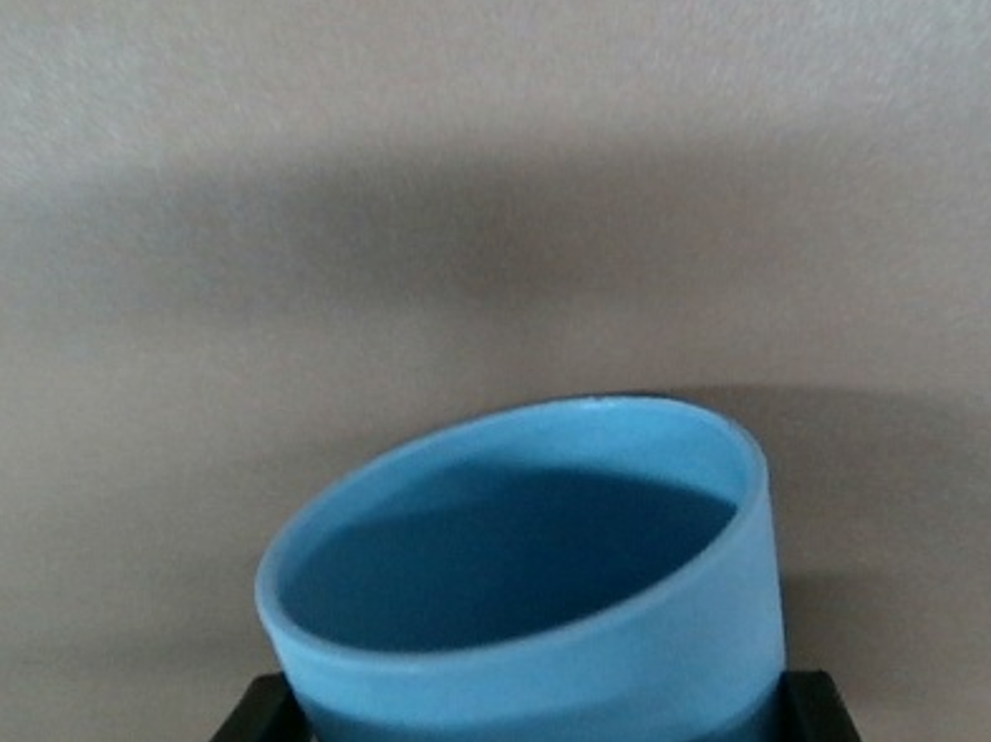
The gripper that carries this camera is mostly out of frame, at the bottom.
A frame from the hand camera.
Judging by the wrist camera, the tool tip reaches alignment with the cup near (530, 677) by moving up.
